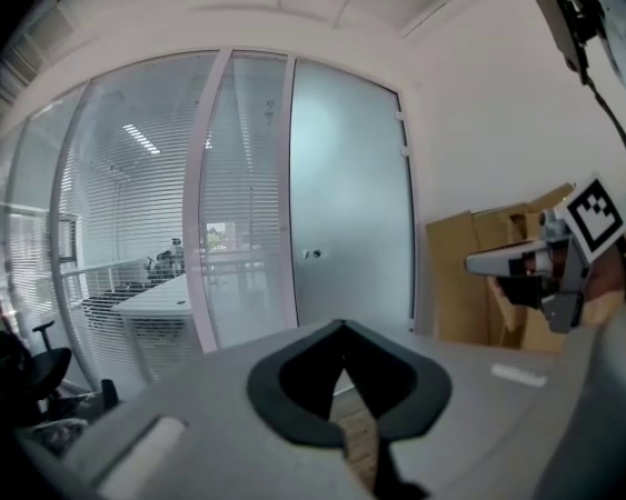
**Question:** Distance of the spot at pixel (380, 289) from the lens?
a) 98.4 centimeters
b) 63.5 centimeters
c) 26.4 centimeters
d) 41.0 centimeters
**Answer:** a) 98.4 centimeters

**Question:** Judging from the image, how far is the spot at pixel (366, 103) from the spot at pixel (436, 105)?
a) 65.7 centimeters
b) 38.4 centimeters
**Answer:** a) 65.7 centimeters

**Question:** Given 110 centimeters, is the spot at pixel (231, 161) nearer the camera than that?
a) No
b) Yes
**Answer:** b) Yes

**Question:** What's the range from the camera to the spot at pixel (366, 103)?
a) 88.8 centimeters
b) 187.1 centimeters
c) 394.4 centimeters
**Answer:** a) 88.8 centimeters

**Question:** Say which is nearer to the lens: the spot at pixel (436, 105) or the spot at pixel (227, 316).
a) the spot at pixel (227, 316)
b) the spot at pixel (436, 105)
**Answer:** a) the spot at pixel (227, 316)

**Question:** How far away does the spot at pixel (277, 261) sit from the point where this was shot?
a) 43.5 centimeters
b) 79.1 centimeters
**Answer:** b) 79.1 centimeters

